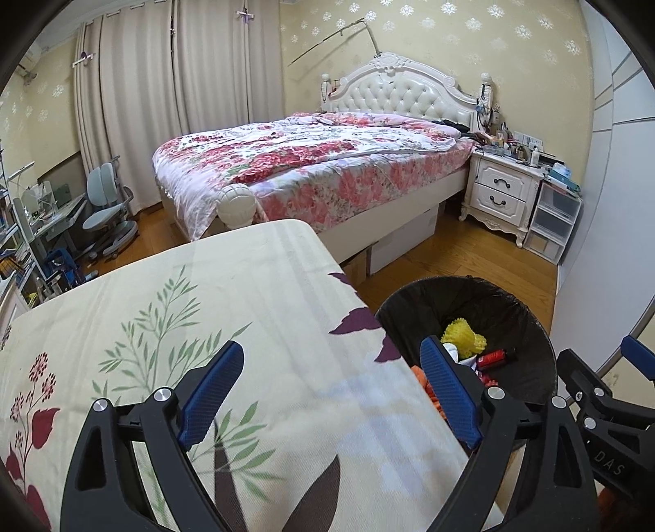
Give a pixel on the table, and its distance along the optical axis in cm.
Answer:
(229, 311), 22.6 cm

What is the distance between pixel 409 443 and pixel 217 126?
3.07 metres

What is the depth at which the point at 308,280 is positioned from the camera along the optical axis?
26.2 centimetres

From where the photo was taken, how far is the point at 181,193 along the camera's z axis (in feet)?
1.92

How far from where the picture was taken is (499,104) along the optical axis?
4.197 ft

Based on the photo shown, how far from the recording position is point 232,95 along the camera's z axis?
7.152 ft

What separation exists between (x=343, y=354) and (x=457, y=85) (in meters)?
2.29

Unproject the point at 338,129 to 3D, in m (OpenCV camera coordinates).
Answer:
(0.050, -0.803, 1.229)

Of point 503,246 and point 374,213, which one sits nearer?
point 374,213

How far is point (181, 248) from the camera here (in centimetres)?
32.4

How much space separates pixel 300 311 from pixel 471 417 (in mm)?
180

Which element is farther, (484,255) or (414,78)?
(414,78)

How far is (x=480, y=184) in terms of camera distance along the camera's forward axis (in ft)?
4.64

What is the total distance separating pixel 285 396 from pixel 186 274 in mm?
202

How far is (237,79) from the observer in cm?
209.1

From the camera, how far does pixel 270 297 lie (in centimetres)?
24.1

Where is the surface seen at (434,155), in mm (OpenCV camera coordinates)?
(512, -583, 1054)
